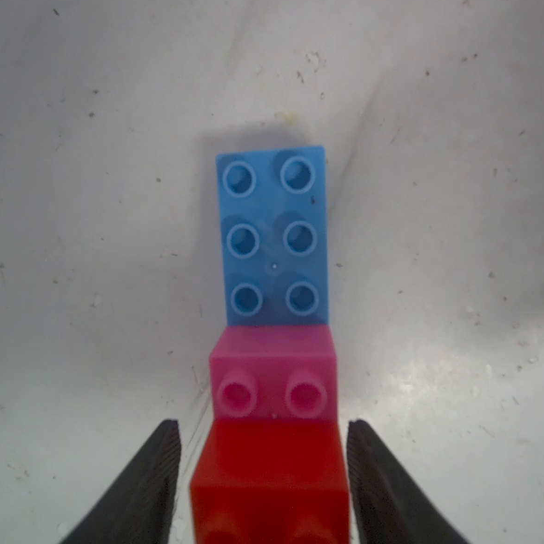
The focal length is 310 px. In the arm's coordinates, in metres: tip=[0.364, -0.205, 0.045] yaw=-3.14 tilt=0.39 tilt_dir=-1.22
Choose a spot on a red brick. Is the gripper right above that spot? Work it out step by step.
Red brick: at (269, 474)
Where the gripper would land: (267, 438)
Gap right in the picture ≈ 0.004 m
Gap up in the picture ≈ 0.012 m, ignoring height (the point only appears below the landing spot because of the viewpoint)
Picture right, in the arm's axes = (cos(yaw), sin(yaw)) = (cos(-3.14), sin(-3.14)) = (-1.000, -0.002)
Picture up, in the arm's axes = (-sin(yaw), cos(yaw)) = (0.002, -1.000)
Move = gap right × picture right + gap up × picture up = 0.004 × (-1.000, -0.002) + 0.012 × (0.002, -1.000) = (-0.004, -0.012) m
Target = tip + move = (0.364, -0.205) + (-0.004, -0.012) = (0.360, -0.217) m
Distance to move = √((-0.004)² + (-0.012)²) = 0.013 m
Lined up (within 0.02 m)? 0.013 < 0.02, so yes
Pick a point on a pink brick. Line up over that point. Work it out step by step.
Pink brick: at (272, 373)
Where the gripper would land: (267, 438)
Gap right in the picture ≈ 0.003 m
Gap up in the picture ≈ 0.027 m
Picture right, in the arm's axes = (cos(yaw), sin(yaw)) = (cos(-3.14), sin(-3.14)) = (-1.000, -0.002)
Picture up, in the arm's axes = (-sin(yaw), cos(yaw)) = (0.002, -1.000)
Move = gap right × picture right + gap up × picture up = 0.003 × (-1.000, -0.002) + 0.027 × (0.002, -1.000) = (-0.003, -0.027) m
Target = tip + move = (0.364, -0.205) + (-0.003, -0.027) = (0.361, -0.232) m
Distance to move = √((-0.003)² + (-0.027)²) = 0.027 m
Already lined up (within 0.02 m)? 0.027 ≥ 0.02, so no
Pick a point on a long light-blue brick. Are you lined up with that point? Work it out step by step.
Long light-blue brick: at (272, 237)
Where the gripper would land: (267, 438)
Gap right in the picture ≈ 0.001 m
Gap up in the picture ≈ 0.057 m
Picture right, in the arm's axes = (cos(yaw), sin(yaw)) = (cos(-3.14), sin(-3.14)) = (-1.000, -0.002)
Picture up, in the arm's axes = (-sin(yaw), cos(yaw)) = (0.002, -1.000)
Move = gap right × picture right + gap up × picture up = 0.001 × (-1.000, -0.002) + 0.057 × (0.002, -1.000) = (-0.001, -0.057) m
Target = tip + move = (0.364, -0.205) + (-0.001, -0.057) = (0.363, -0.262) m
Distance to move = √((-0.001)² + (-0.057)²) = 0.057 m
Lined up (within 0.02 m)? 0.057 ≥ 0.02, so no
